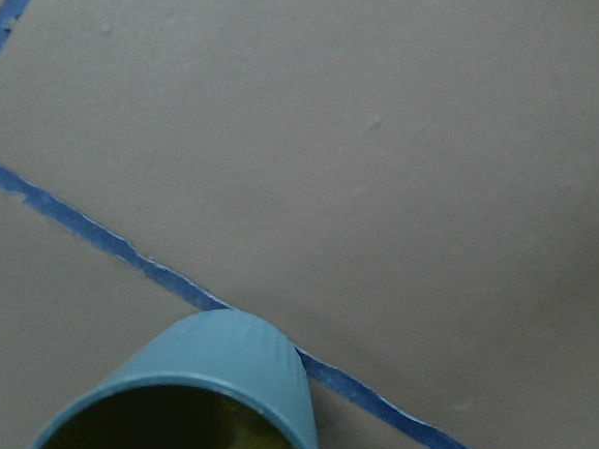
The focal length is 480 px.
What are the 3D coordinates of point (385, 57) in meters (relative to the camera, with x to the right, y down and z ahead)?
(0.044, -0.085, 0.245)

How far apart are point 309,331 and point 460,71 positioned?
0.153 m

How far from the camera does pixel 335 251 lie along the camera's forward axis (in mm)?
243

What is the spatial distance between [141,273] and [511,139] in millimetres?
200

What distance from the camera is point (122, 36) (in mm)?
241

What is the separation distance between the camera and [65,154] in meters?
0.239

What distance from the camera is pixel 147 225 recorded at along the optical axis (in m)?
0.241

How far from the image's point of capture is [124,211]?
24.1 cm

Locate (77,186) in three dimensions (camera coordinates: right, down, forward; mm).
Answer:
(-111, -19, 240)

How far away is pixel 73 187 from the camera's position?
239 millimetres

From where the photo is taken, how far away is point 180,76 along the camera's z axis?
24.1cm

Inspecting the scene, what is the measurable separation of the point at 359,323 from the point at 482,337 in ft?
0.208

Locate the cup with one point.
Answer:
(226,385)

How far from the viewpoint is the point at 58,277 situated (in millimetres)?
240

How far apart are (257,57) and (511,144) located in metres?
0.137
